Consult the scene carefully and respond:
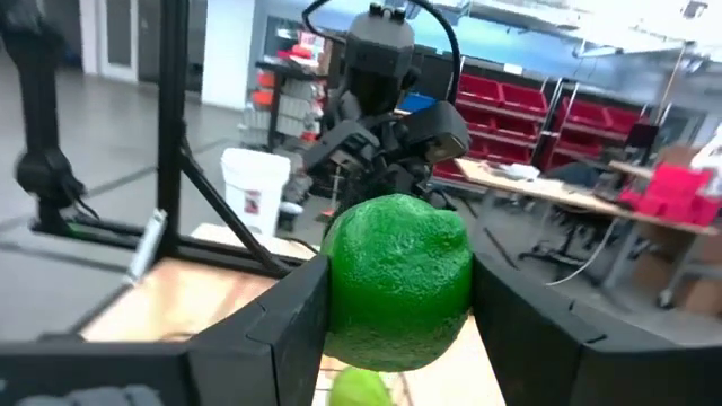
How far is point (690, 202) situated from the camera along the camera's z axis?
245.5 centimetres

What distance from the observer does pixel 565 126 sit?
4.389 meters

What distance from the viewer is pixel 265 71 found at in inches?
100.76

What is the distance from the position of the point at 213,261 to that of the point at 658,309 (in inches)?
138.53

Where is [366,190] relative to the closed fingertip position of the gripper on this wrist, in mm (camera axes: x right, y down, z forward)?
(-8, -31, 191)

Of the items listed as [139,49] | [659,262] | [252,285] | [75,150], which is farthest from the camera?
[139,49]

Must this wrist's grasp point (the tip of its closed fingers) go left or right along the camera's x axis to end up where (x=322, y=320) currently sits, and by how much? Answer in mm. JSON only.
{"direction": "left", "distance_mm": 20}

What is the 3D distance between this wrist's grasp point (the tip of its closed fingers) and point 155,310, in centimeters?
64.1

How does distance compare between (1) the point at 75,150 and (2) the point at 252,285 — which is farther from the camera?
(1) the point at 75,150

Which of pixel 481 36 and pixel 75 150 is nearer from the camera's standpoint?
pixel 75 150

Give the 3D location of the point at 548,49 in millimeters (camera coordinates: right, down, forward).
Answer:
(2296, -1924, 4459)

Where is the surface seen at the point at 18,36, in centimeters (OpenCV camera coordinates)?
(-58.2, -28.6, 61.5)

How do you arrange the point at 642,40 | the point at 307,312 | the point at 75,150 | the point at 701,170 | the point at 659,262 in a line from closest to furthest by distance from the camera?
the point at 307,312
the point at 701,170
the point at 659,262
the point at 75,150
the point at 642,40

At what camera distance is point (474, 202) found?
15.144 feet

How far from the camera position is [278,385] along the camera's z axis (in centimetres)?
6.1

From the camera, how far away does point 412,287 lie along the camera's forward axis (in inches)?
3.68

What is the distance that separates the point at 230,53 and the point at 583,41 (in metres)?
4.776

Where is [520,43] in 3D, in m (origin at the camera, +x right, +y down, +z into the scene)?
(1.957, -2.001, 4.482)

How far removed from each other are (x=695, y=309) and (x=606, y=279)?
763 millimetres

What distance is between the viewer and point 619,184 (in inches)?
133.63

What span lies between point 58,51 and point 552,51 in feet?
16.541

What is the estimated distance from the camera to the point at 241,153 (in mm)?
2486

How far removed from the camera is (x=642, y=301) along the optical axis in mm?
2978

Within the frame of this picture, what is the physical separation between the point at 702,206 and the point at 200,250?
10.390 feet

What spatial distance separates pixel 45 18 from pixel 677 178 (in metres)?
3.254

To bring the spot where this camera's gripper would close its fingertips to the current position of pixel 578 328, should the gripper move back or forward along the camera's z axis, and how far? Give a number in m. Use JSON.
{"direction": "back", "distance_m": 0.047}
